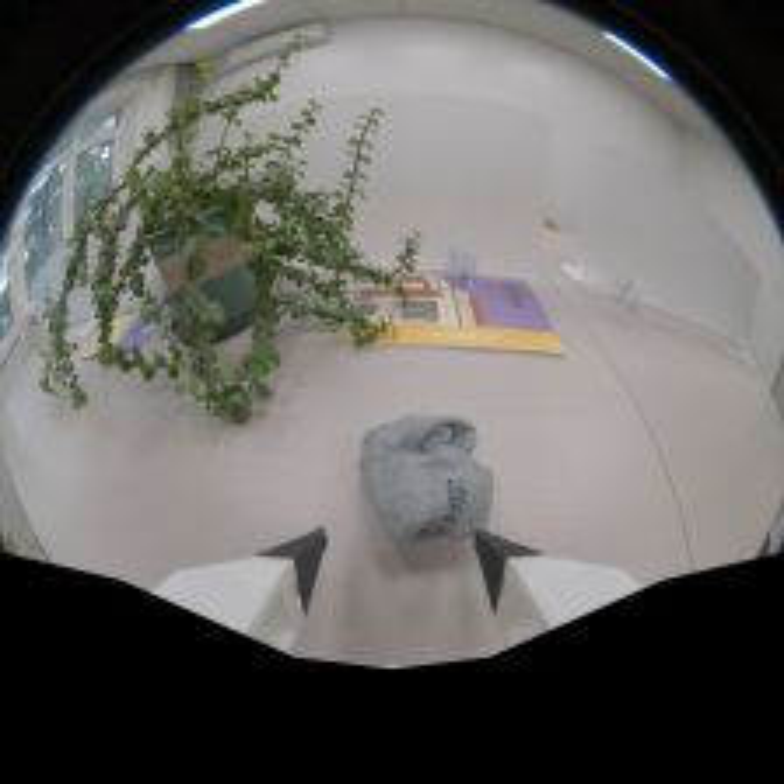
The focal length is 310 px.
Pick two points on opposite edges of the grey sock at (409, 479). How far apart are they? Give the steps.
Actual size ≈ 7.7 cm
Edge pixels: (362, 479), (491, 479)
Apparent size = 491 - 362 = 129 px
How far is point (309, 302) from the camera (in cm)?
36.4
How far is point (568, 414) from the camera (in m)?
0.259
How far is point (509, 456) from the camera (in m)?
0.228
